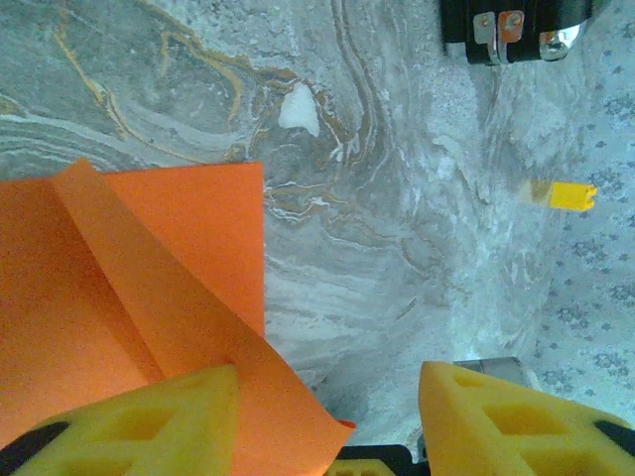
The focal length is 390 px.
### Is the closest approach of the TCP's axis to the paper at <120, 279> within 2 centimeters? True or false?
False

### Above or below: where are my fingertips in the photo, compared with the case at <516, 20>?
In the photo, the fingertips are below the case at <516, 20>.

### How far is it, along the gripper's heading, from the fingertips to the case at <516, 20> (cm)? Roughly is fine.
About 14 centimeters.

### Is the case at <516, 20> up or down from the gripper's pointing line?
Shift up.

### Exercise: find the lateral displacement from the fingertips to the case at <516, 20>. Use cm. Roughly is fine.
Best guess: 9 centimeters to the right.

